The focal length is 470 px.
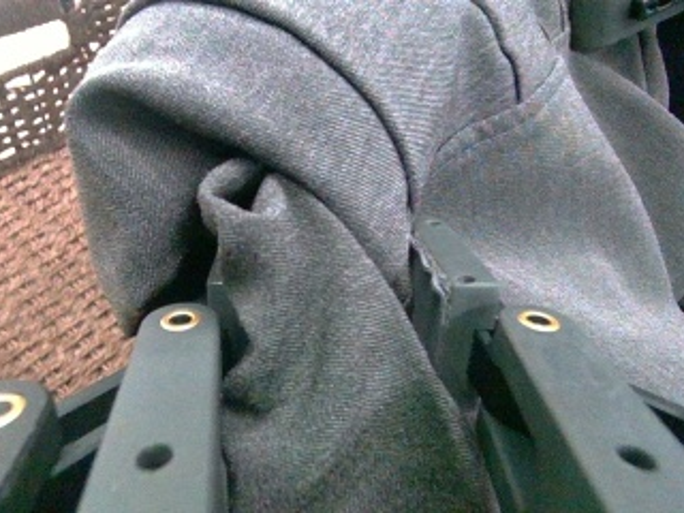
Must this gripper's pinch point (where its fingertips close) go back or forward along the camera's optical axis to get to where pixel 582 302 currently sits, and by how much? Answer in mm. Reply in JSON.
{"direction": "forward", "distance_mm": 33}

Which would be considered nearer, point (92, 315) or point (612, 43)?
point (612, 43)

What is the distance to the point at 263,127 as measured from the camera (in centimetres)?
8.0

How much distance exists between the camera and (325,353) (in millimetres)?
80

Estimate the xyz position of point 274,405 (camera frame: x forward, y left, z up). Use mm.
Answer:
(78, 12, -25)

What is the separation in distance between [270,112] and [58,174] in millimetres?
348

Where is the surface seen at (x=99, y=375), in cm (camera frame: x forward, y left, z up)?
(27.6, 15.1, -7.4)

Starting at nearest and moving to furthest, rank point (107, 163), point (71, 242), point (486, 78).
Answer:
point (107, 163) < point (486, 78) < point (71, 242)

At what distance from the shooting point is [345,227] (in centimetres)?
8.2

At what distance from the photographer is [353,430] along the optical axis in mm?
77

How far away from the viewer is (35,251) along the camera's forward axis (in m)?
0.311

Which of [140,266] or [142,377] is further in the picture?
[140,266]

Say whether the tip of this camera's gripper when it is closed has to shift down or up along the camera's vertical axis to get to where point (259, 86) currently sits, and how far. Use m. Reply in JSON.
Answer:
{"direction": "up", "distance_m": 0.033}

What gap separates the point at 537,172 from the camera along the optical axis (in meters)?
0.151

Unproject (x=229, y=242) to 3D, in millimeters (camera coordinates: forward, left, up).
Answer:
(79, 20, 2)

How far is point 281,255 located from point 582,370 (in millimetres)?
48

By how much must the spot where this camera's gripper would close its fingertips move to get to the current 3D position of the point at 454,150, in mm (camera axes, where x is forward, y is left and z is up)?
(14, -29, 30)

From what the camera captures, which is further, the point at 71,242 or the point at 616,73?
the point at 71,242

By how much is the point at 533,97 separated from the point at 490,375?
0.096 meters

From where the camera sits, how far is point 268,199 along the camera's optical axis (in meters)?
0.082

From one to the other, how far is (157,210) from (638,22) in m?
0.195

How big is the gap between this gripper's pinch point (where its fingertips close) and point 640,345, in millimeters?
92

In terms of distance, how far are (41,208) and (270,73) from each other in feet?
1.071

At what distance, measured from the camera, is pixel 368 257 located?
0.268 ft

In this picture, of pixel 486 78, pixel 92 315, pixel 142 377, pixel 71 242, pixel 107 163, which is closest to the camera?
pixel 142 377

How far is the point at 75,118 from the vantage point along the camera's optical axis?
0.081m

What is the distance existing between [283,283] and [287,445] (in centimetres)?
2.7
